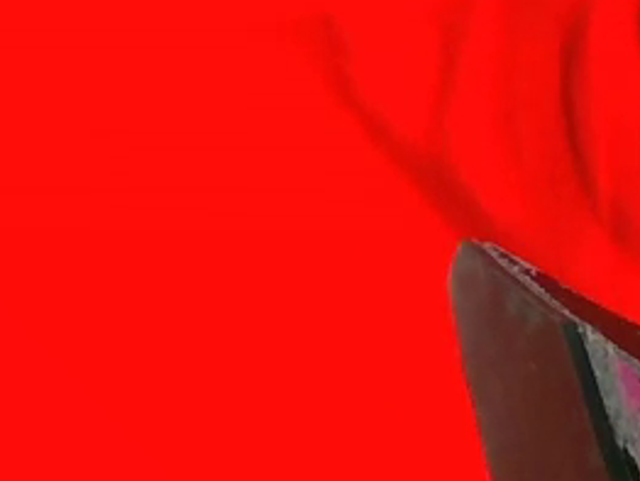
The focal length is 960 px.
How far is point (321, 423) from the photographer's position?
0.30 meters

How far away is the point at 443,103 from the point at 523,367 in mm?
172

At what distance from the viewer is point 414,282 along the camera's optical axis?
0.947 ft

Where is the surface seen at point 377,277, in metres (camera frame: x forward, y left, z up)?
(0.292, -0.016, -0.010)

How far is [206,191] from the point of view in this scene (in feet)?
1.01

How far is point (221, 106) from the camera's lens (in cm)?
30.7

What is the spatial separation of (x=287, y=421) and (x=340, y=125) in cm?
9.3

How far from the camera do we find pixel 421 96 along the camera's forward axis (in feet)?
0.95

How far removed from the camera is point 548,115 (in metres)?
0.28

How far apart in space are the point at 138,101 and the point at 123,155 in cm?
1.9

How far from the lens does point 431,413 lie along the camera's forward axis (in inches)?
11.40

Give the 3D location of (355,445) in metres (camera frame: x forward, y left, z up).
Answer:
(0.297, -0.010, -0.060)

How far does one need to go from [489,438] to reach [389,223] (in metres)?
0.15

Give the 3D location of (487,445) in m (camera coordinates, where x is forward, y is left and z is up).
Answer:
(0.143, -0.023, -0.029)

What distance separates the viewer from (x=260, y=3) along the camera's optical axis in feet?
0.99

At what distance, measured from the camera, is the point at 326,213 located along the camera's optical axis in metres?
0.30
